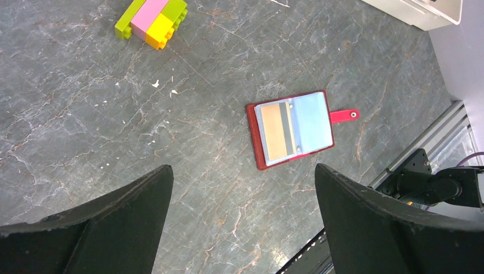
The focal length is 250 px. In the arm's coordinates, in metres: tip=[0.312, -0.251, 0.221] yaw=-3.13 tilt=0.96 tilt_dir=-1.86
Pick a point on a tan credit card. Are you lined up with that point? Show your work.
Tan credit card: pixel (274, 112)
Going straight down, the gripper lands at: (184, 154)
Offset right in the image ≈ 0.138 m
Offset up in the image ≈ 0.062 m
Image right, in the arm's axes = (cos(yaw), sin(yaw)) = (cos(-3.13), sin(-3.13)) = (-1.000, -0.012)
Image up, in the arm's axes = (-sin(yaw), cos(yaw)) = (0.012, -1.000)
Move = offset right · image right + offset up · image up = 0.138 · (-1.000, -0.012) + 0.062 · (0.012, -1.000) = (-0.137, -0.064) m
New position = tip + move = (0.312, -0.251) + (-0.137, -0.064) = (0.175, -0.315) m
Length of the move = √((-0.137)² + (-0.064)²) = 0.151 m
Lined up (within 0.02 m)? 0.151 ≥ 0.02, so no
